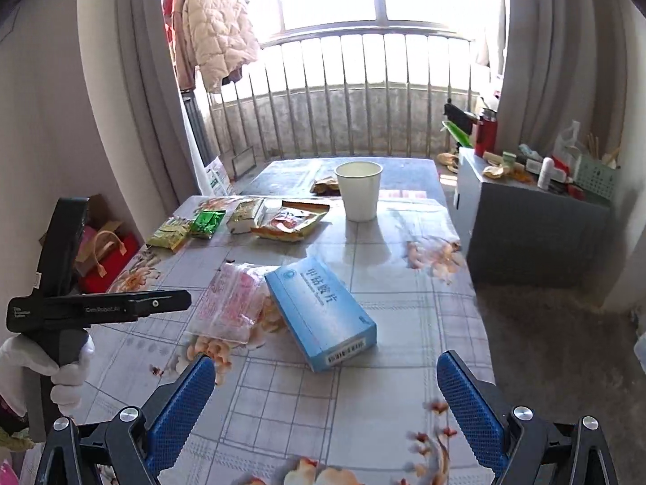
(1) Is the small pale carton near (331, 326) supposed to come closer to the camera or go farther from the camera to get to the white paper cup?
Solution: Farther.
(2) To end up at the small pale carton near (331, 326), should the green packet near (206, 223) be nudged left or right?
Solution: Right.
(3) To get the green packet onto the small pale carton near (331, 326), is the required image direction down or up?
Solution: Down.
